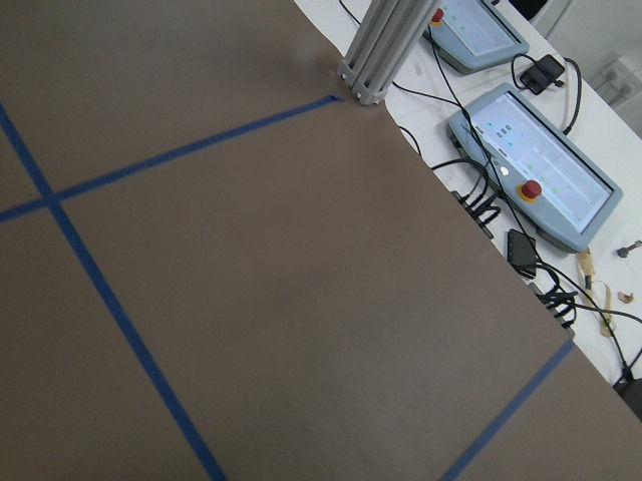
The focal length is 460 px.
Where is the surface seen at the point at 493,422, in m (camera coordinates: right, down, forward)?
(0.166, 0.179, 0.452)

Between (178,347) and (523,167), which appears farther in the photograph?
(523,167)

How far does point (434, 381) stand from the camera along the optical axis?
0.451 meters

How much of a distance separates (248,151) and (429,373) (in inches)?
11.67

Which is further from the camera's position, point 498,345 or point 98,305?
point 498,345

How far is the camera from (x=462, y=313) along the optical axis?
0.501 m

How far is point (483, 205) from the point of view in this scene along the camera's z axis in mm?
665

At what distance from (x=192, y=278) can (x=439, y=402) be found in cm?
26.0

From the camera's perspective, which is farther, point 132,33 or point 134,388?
point 132,33

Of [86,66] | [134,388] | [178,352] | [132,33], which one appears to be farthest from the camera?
[132,33]

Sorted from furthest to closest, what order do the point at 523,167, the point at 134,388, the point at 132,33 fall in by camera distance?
the point at 523,167, the point at 132,33, the point at 134,388

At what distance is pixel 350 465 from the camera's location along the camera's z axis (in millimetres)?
388

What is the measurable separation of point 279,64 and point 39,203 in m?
0.324

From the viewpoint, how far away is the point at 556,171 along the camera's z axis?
0.801m

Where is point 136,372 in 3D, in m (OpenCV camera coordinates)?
(-0.146, 0.105, 0.366)

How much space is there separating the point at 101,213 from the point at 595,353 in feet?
2.215

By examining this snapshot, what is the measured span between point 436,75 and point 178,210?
2.014ft

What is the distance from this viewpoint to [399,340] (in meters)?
0.459

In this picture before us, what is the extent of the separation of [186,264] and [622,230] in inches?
30.74

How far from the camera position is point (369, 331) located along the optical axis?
452 mm

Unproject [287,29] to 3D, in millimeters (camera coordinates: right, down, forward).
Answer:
(-46, -279, 617)

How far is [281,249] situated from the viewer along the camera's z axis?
0.461 meters

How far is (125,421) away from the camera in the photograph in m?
0.348
